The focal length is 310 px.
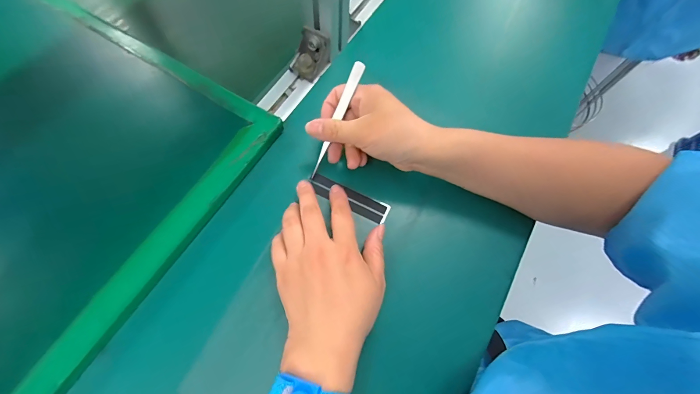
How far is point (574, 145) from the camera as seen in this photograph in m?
0.28

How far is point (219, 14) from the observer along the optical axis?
54.9 cm

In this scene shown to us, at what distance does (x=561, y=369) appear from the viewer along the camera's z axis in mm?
214

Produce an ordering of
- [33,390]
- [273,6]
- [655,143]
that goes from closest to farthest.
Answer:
[33,390]
[273,6]
[655,143]

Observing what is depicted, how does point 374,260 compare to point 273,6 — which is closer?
point 374,260

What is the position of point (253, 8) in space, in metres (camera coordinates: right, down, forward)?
(-0.174, -0.339, 0.561)

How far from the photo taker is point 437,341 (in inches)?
12.10

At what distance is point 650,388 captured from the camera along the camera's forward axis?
168 mm

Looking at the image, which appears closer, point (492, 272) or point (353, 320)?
point (353, 320)

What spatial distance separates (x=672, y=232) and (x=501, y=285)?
5.49 inches

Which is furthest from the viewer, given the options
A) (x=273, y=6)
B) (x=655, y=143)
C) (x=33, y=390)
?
(x=655, y=143)

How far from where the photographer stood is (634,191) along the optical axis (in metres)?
0.27

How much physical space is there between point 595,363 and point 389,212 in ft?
0.66

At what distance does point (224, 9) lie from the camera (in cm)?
55.0

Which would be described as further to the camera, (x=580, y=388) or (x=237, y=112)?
(x=237, y=112)

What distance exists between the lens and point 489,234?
0.33 metres

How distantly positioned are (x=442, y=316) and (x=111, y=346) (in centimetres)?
30.5

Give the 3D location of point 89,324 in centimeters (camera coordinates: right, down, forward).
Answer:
(-22.6, 11.1, 27.0)

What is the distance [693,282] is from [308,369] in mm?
254

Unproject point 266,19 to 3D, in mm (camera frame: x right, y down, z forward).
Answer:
(-154, -328, 576)

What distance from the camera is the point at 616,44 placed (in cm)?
84.5

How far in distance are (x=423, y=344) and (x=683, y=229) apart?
219 millimetres

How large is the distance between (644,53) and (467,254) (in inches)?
36.27
